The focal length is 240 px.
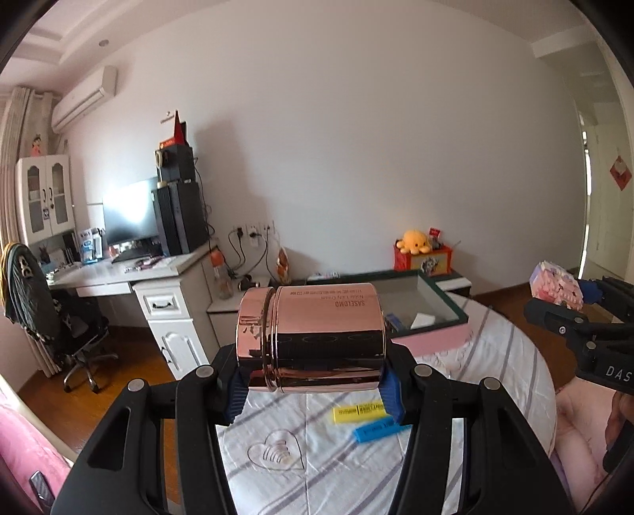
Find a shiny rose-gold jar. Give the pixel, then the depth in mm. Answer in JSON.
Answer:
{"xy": [311, 339], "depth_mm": 81}

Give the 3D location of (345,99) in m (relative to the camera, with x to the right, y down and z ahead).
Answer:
(0.207, -0.966, 1.223)

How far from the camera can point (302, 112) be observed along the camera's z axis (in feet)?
4.08

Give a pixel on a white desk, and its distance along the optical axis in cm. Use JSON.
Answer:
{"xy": [159, 289], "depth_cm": 95.6}

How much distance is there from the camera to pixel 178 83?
113.3cm

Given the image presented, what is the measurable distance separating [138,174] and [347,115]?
1442 mm

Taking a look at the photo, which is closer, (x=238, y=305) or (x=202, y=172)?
(x=238, y=305)

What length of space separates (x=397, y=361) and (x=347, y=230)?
1.41 meters

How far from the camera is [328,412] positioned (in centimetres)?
27.3

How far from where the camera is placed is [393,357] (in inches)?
3.24

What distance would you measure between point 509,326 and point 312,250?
1217 millimetres

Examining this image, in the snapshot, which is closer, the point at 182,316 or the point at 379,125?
the point at 182,316

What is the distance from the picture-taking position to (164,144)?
3.371 ft

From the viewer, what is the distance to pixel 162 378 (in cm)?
118.9

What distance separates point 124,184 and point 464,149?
7.885ft

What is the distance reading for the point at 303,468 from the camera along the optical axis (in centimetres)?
19.4

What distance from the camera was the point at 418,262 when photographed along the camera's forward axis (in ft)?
4.26

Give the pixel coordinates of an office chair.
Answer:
(44, 317)

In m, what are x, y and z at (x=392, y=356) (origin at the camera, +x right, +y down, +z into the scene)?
(0.031, 0.036, 0.083)

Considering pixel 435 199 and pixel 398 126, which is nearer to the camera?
pixel 398 126

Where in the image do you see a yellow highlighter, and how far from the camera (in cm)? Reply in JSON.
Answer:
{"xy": [359, 412], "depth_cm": 25.7}
